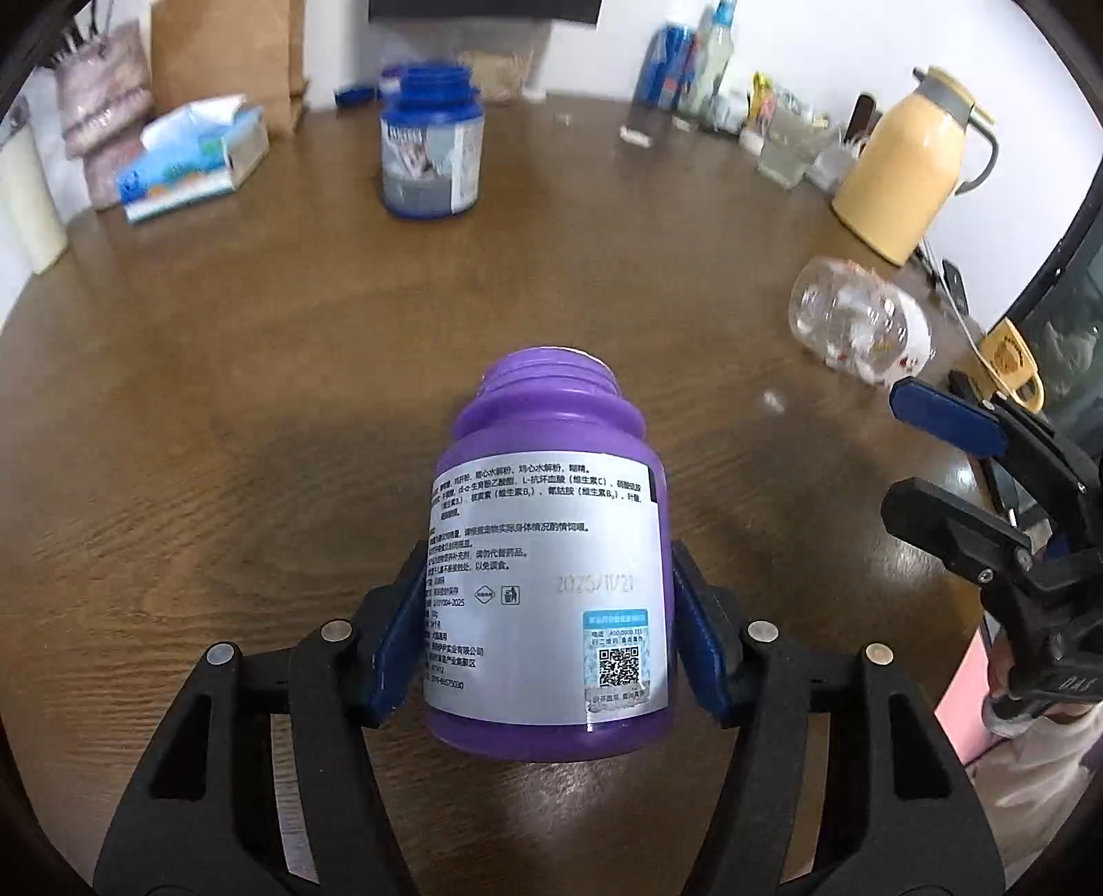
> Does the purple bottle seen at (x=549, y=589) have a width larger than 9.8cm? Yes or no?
No.
